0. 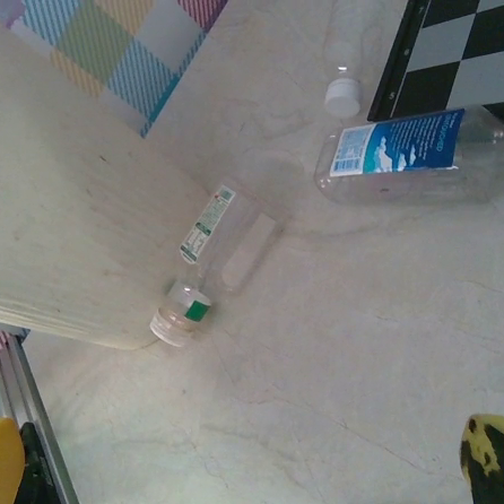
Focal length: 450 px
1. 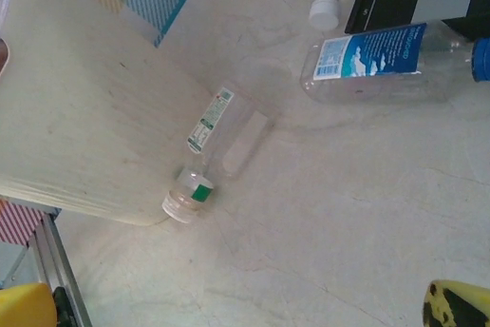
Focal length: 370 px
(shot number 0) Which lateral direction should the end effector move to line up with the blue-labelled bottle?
Right.
